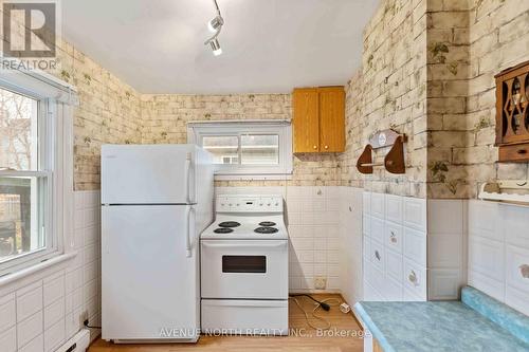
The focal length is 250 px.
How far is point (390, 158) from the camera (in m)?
1.267
